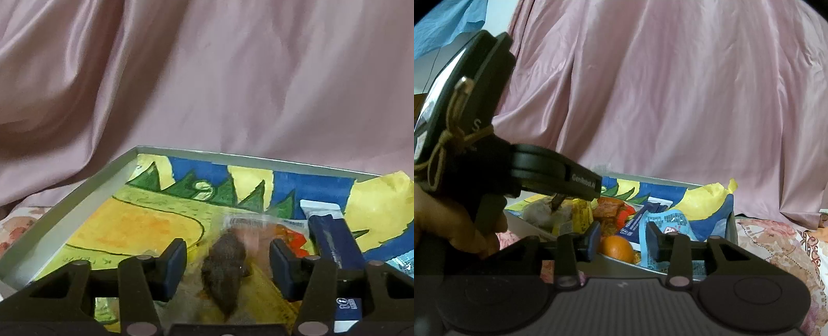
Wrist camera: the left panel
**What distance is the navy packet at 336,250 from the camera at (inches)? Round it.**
8 inches

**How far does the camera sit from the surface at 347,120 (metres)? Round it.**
0.38 metres

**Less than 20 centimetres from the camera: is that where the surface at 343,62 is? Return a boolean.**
false

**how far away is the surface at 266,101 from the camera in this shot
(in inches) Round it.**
15 inches

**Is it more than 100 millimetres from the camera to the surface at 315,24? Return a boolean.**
true

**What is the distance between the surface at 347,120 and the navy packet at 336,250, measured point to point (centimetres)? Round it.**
24 centimetres

